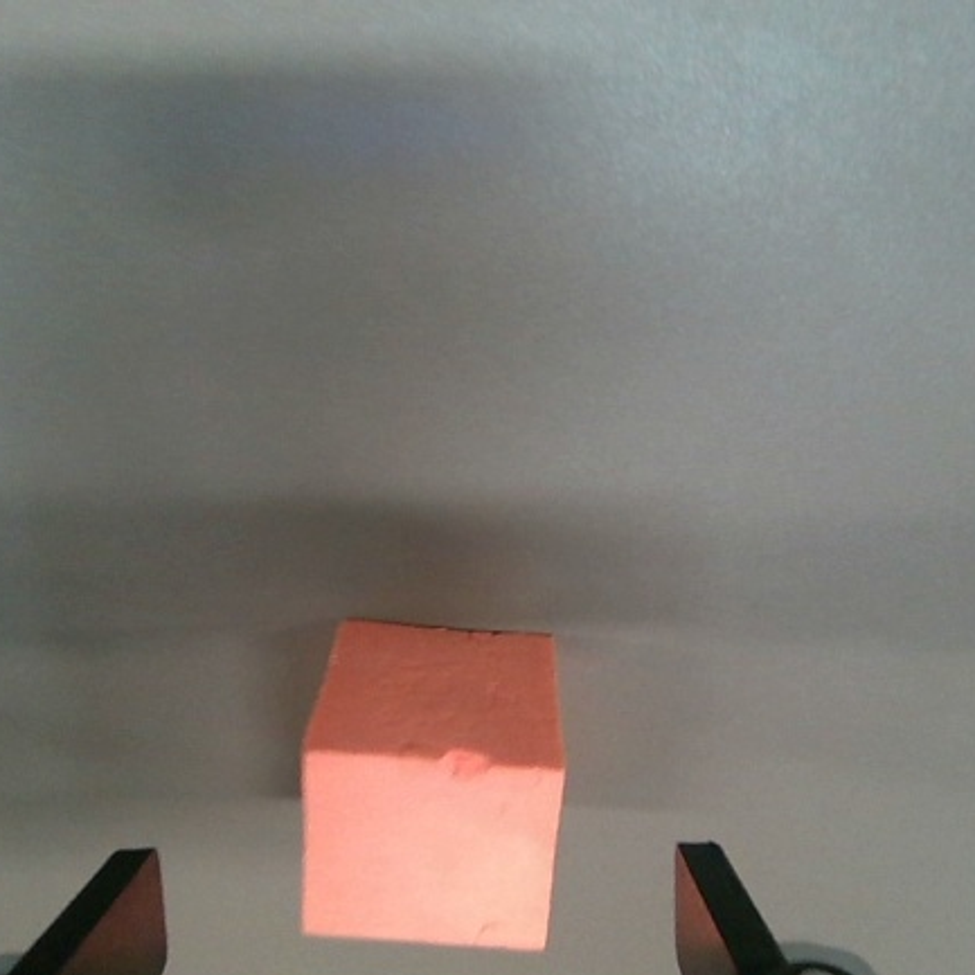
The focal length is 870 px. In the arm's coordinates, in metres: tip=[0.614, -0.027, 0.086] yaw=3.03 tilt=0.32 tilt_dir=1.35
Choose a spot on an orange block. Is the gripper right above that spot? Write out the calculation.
Orange block: at (435, 732)
Where the gripper would land: (447, 626)
Offset right in the picture ≈ 0.000 m
Offset up in the picture ≈ -0.006 m
Picture right, in the arm's axes = (cos(yaw), sin(yaw)) = (cos(3.03), sin(3.03)) = (-0.994, 0.111)
Picture up, in the arm's axes = (-sin(yaw), cos(yaw)) = (-0.111, -0.994)
Move = offset right × picture right + offset up × picture up = 0.000 × (-0.994, 0.111) + (-0.006) × (-0.111, -0.994) = (0.001, 0.006) m
Goal = tip + move = (0.614, -0.027) + (0.001, 0.006) = (0.615, -0.021) m
Distance to move = √(0.001² + 0.006²) = 0.006 m
Lined up (within 0.02 m)? 0.006 < 0.02, so yes
